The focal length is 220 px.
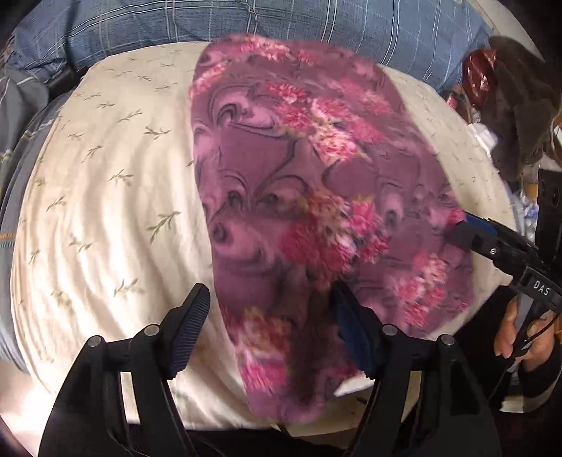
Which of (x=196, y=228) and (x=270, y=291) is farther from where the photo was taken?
(x=196, y=228)

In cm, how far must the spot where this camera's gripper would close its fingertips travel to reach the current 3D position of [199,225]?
6.1

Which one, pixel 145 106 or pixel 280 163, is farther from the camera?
pixel 145 106

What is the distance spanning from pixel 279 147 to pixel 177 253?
87 mm

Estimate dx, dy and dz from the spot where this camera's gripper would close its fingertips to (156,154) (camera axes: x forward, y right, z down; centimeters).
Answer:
(0.8, -8.9, -9.3)

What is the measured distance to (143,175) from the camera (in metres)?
0.132

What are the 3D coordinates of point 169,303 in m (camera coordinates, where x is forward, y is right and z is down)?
(0.113, -0.063, 0.043)

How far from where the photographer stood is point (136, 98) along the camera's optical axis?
15.6 centimetres

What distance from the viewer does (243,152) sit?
4.22 inches

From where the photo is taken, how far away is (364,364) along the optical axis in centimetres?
6.4

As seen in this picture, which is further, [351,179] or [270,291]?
[351,179]

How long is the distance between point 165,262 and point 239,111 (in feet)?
0.337

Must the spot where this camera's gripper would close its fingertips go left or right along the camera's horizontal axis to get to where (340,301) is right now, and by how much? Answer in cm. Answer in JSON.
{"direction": "right", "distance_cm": 3.2}

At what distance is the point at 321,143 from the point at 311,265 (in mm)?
74

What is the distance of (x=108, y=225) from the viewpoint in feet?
0.377

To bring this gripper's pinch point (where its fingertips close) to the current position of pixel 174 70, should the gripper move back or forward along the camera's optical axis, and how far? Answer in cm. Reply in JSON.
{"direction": "forward", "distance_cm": 5.5}

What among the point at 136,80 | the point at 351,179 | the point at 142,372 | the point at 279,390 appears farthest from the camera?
the point at 136,80

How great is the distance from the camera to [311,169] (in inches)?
4.47

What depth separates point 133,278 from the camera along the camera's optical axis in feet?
0.364

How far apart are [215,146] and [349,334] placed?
0.377 ft

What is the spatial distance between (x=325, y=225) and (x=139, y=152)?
0.480 feet

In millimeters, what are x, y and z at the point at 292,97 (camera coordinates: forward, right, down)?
(129, 13, -93)

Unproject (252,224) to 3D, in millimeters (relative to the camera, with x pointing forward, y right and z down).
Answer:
(98, -10, -3)

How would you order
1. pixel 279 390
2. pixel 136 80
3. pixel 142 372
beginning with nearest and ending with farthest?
pixel 142 372 → pixel 279 390 → pixel 136 80

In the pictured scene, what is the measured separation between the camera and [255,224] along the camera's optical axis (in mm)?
98

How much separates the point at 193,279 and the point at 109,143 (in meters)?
0.139

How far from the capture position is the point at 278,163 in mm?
108
